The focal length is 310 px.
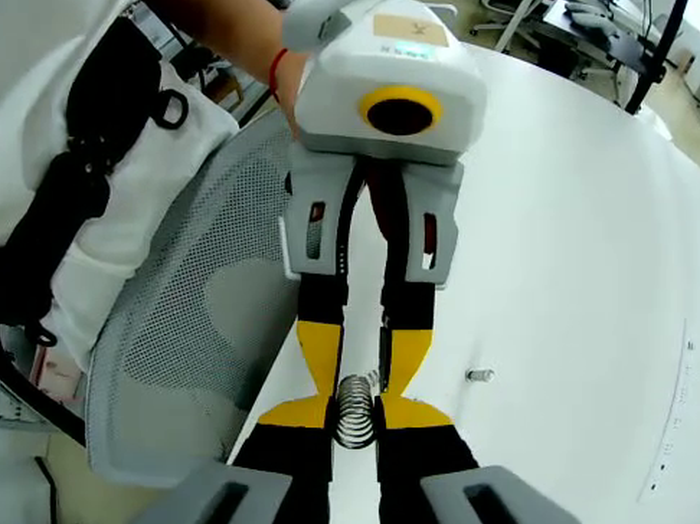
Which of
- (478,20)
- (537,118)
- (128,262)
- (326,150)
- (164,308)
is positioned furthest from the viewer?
(478,20)

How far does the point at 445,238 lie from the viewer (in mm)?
143

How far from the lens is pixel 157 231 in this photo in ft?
0.798

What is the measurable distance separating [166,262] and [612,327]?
527 mm

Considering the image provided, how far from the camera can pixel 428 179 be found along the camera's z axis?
141 mm

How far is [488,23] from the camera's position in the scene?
161.1 cm

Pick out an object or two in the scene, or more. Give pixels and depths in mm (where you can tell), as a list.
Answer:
- spring (355, 408): 109 mm
- grey mesh chair (180, 331)

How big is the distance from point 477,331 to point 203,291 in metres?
0.298

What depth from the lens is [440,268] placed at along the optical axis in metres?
0.142

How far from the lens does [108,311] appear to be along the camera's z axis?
203 millimetres

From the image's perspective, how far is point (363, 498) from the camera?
25.6 cm

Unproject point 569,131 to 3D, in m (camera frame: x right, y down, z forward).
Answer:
(0.382, -0.226, 0.392)

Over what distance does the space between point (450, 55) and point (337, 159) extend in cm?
7.4

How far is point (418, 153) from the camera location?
129 millimetres

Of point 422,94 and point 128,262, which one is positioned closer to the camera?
point 422,94

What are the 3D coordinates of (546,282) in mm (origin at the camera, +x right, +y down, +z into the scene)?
(239, 27, 314)

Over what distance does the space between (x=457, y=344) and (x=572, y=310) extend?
159 millimetres

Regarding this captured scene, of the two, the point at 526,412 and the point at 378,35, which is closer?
the point at 378,35
